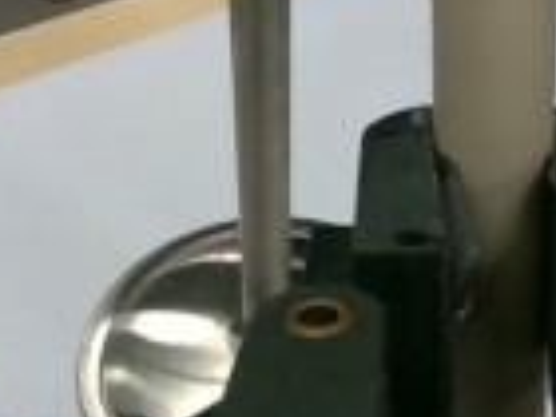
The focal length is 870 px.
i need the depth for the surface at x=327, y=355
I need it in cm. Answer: roughly 7 centimeters
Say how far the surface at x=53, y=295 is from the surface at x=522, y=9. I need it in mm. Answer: roughly 337 millimeters
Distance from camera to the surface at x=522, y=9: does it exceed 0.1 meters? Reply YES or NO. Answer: NO
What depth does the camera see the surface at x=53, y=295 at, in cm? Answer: roughly 39 centimeters
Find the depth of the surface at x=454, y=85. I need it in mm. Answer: roughly 90 millimeters
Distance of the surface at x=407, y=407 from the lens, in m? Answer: roughly 0.08 meters
